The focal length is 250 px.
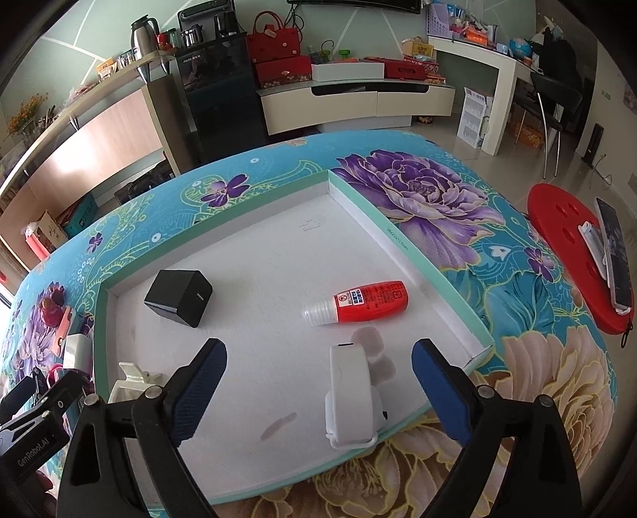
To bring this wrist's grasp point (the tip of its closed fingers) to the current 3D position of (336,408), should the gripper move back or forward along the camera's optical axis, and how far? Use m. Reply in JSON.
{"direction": "back", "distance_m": 0.028}

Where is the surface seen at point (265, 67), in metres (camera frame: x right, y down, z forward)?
(-0.275, -1.101, 0.929)

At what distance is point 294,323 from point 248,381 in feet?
0.18

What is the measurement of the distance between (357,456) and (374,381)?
0.177ft

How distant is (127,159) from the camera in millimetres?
976

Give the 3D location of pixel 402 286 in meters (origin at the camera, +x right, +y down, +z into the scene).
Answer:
(0.061, 0.009, 0.168)

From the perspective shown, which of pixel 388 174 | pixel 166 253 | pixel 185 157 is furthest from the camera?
pixel 185 157

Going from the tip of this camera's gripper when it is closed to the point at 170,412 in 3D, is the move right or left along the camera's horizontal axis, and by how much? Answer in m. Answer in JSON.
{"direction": "left", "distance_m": 0.048}

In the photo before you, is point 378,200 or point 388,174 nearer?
point 378,200

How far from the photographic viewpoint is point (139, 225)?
0.28 meters

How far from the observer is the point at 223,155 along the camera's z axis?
1.09m

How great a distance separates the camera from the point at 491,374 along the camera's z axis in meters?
0.14

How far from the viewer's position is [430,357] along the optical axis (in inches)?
3.44

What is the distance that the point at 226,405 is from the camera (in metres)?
0.15

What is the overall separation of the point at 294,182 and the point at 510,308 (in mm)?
246

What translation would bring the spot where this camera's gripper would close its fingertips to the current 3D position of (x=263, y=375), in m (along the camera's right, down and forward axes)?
(-0.039, 0.036, 0.032)

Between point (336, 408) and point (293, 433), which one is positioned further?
point (293, 433)

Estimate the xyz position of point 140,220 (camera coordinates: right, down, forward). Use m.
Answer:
(-0.259, -0.078, 0.282)

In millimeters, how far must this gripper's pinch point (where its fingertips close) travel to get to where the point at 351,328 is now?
53

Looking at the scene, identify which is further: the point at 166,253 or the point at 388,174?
the point at 388,174

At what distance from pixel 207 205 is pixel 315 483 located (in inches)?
12.28

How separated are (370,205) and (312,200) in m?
0.08

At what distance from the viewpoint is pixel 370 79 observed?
1.04 m

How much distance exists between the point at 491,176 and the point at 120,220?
1.58 m

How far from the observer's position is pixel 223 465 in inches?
4.82

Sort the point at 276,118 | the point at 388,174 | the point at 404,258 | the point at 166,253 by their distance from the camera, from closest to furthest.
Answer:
the point at 404,258, the point at 166,253, the point at 388,174, the point at 276,118

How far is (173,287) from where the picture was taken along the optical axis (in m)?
0.18
